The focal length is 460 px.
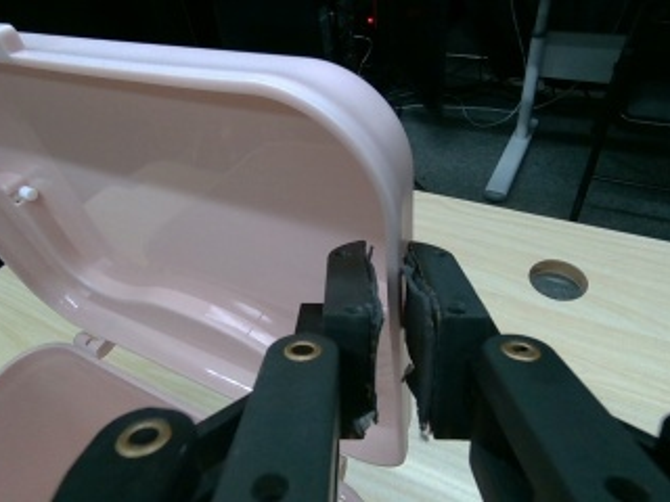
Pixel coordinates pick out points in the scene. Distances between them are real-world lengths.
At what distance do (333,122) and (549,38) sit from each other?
161.2 cm

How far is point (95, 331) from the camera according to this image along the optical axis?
0.774 feet

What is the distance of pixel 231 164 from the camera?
0.137 m

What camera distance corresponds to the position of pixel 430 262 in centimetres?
9.3

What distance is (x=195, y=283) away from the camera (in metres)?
0.199

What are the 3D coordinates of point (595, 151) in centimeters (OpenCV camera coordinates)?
(66.6, -25.4, 113.8)

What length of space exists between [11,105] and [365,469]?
11.13 inches

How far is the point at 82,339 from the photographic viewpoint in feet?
0.826

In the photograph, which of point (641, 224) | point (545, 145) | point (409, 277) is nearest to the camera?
point (409, 277)

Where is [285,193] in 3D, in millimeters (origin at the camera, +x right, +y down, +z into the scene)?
(-14, -17, 132)

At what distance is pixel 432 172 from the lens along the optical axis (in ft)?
5.338

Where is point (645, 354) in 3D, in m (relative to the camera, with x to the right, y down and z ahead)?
(0.240, 0.080, 0.343)

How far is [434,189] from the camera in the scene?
156.1 cm

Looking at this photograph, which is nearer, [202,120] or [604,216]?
[202,120]

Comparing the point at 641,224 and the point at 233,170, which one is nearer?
the point at 233,170

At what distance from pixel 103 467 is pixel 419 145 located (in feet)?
5.906

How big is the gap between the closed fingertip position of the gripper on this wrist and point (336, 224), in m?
0.024

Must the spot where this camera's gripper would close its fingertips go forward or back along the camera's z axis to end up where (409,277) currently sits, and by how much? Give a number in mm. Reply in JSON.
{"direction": "back", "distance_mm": 19}

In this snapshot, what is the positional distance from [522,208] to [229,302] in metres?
1.409

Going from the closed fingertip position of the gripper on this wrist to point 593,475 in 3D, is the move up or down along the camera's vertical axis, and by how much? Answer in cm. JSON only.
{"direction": "down", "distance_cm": 1.7}

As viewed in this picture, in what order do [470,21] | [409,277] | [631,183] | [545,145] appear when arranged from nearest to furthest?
[409,277]
[631,183]
[545,145]
[470,21]

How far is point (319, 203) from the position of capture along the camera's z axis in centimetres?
12.5

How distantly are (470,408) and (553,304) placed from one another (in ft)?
1.162

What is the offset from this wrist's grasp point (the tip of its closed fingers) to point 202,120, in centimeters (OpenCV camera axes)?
(-4.9, -4.3, 1.5)

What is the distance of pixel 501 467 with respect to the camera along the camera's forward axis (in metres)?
0.064
